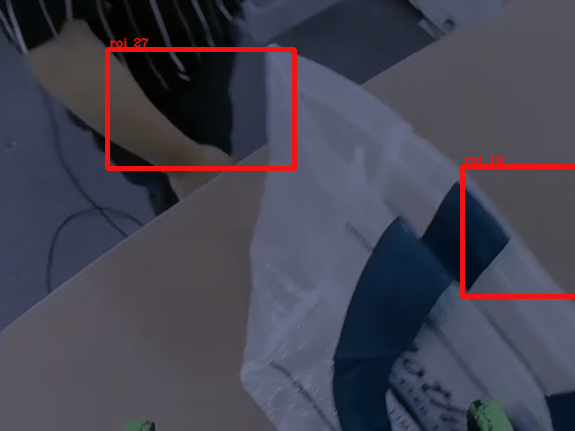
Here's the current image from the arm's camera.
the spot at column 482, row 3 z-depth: 65.8 in.
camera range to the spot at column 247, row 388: 17.5 in.
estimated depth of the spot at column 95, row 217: 60.2 in.
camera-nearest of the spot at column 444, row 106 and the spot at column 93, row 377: The spot at column 93, row 377.
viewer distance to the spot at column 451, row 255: 9.5 in.
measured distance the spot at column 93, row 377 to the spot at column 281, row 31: 63.7 in.
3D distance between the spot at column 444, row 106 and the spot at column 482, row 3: 52.0 in.
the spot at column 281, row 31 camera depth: 73.6 in.
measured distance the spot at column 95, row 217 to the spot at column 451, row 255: 56.1 in.
